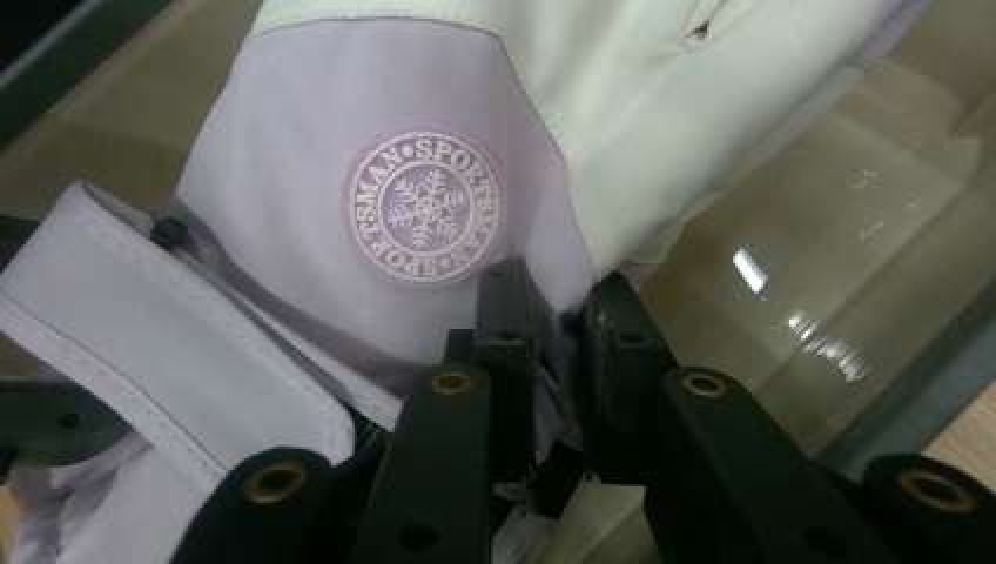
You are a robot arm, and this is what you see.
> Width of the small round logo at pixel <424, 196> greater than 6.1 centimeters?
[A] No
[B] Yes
A
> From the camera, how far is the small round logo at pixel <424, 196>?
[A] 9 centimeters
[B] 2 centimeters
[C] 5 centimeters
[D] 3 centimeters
A
